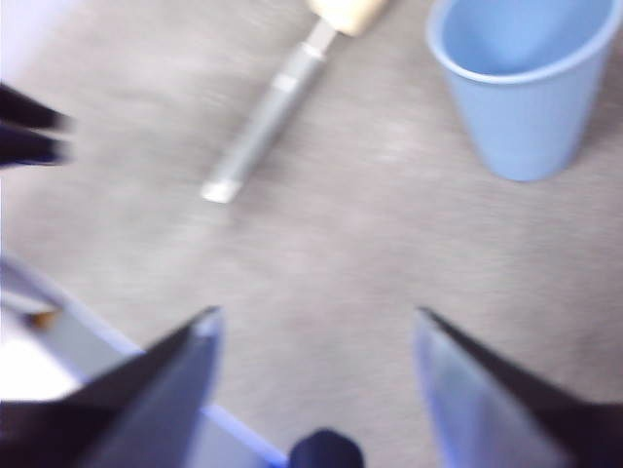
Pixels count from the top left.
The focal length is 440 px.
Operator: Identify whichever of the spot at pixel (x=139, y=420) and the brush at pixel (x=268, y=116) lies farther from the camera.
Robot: The brush at pixel (x=268, y=116) is the farther one.
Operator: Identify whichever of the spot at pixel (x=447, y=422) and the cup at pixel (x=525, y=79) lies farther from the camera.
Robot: The cup at pixel (x=525, y=79) is the farther one.
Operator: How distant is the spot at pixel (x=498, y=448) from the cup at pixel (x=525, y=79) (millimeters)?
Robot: 163 mm or so.
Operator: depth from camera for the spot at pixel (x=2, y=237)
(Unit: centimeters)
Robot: 49.9 cm.
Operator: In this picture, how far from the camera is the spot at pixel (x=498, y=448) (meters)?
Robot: Roughly 0.085 m from the viewpoint.
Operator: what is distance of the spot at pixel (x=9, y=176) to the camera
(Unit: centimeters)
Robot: It's about 54.8 cm away.
